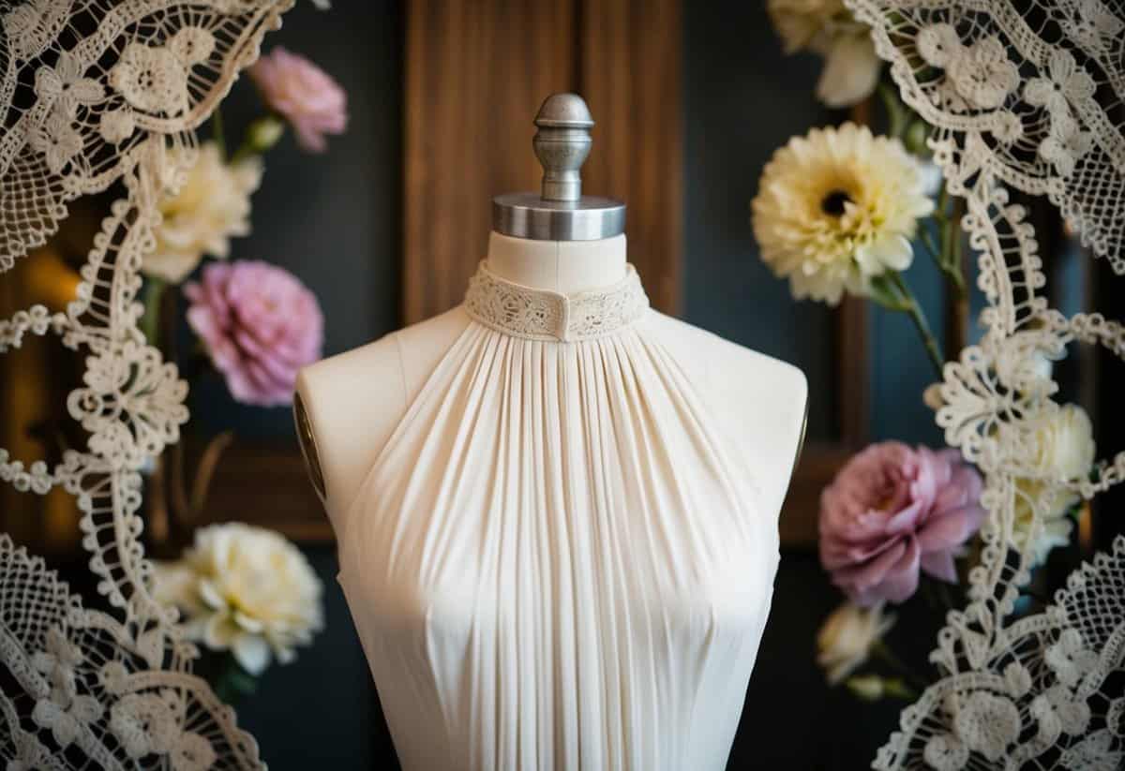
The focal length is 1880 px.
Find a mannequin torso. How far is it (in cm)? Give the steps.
Position in the image: (407, 359)
Edge pixels: (299, 386), (799, 372)
Span in pixels = sqrt((799 - 299)^2 + (386 - 372)^2) = 500 px
Physical span ≈ 33.3 cm
Distance from the camera = focal length * physical span / span in pixels = 1880 * 33.3 / 500 = 125.2 cm
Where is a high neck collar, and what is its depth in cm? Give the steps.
Position in the image: (552, 308)
Edge pixels: (465, 303), (647, 308)
Span in pixels = sqrt((647 - 465)^2 + (308 - 303)^2) = 182 px
Physical span ≈ 12.0 cm
Distance from the camera = focal length * physical span / span in pixels = 1880 * 12.0 / 182 = 124.0 cm
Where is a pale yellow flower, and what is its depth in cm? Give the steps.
Position in the image: (839, 210)
Edge pixels: (774, 271), (902, 147)
Span in pixels = sqrt((902 - 774)^2 + (271 - 147)^2) = 178 px
Physical span ≈ 13.7 cm
Distance from the camera = focal length * physical span / span in pixels = 1880 * 13.7 / 178 = 144.7 cm
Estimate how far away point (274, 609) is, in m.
1.468
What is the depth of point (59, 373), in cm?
153.5
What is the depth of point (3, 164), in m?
1.348
